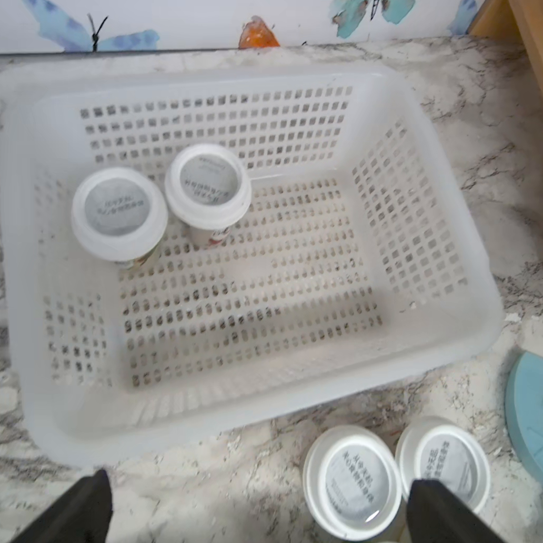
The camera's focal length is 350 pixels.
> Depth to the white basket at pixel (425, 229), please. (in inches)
12.1 in, roughly.
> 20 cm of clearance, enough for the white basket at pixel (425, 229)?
no
